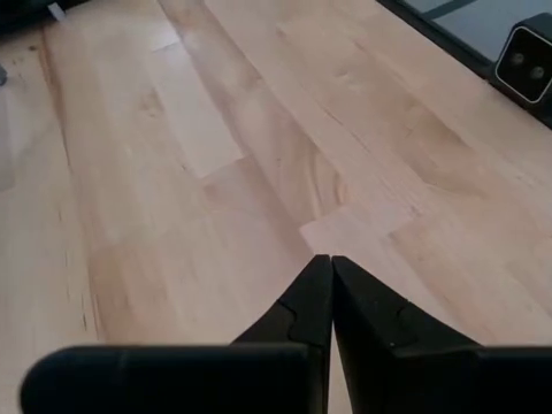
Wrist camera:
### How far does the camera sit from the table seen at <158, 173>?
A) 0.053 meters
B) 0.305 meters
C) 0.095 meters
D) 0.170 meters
B) 0.305 meters

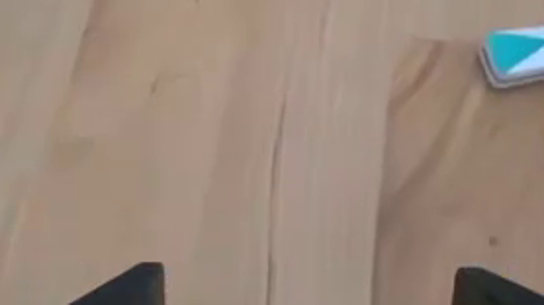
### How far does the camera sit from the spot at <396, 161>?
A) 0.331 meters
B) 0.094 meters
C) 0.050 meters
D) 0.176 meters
D) 0.176 meters

